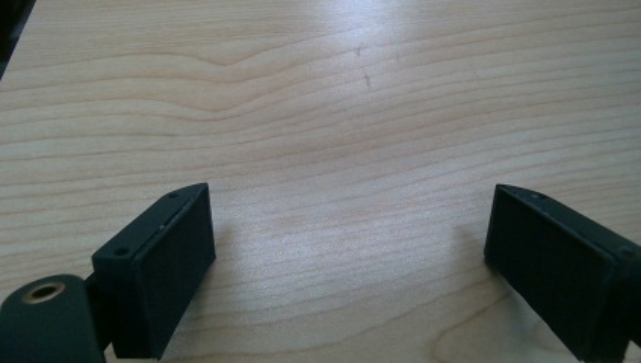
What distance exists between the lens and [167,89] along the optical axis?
139 millimetres

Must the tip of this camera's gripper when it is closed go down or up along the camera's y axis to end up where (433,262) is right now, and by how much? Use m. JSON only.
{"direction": "down", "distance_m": 0.019}

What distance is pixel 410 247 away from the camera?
4.26 inches

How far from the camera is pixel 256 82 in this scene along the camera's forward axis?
0.461 ft

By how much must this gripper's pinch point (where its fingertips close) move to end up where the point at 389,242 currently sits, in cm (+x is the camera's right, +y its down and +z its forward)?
(1.3, 1.3, -0.5)

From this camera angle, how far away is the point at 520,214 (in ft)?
0.259

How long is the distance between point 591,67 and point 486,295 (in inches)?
4.68

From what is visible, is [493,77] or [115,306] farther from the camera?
[493,77]

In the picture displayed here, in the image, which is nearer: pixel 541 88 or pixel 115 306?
pixel 115 306

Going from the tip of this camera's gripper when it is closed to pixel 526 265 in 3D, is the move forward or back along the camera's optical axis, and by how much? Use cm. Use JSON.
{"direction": "back", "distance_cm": 3.5}

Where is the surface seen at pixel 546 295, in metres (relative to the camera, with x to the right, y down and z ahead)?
(0.051, 0.026, 0.073)

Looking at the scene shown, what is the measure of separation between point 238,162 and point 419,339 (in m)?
0.084

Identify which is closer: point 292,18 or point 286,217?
point 286,217

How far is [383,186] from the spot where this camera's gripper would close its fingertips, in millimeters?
15

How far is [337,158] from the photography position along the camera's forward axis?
0.124m

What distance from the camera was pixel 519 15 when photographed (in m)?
0.160

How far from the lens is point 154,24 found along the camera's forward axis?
157 millimetres

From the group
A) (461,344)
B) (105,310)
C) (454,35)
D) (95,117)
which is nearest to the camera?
(105,310)

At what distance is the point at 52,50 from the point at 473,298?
20.2cm

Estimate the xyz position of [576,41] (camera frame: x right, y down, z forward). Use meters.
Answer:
(0.119, -0.065, 0.152)

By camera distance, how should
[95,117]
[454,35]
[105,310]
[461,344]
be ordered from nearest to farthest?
[105,310], [461,344], [95,117], [454,35]

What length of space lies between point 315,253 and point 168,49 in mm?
117

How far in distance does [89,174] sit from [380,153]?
108 millimetres

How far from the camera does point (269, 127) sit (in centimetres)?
13.0

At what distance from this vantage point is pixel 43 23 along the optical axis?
158 mm

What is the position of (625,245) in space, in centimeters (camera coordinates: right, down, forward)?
(5.7, 1.2, 6.1)
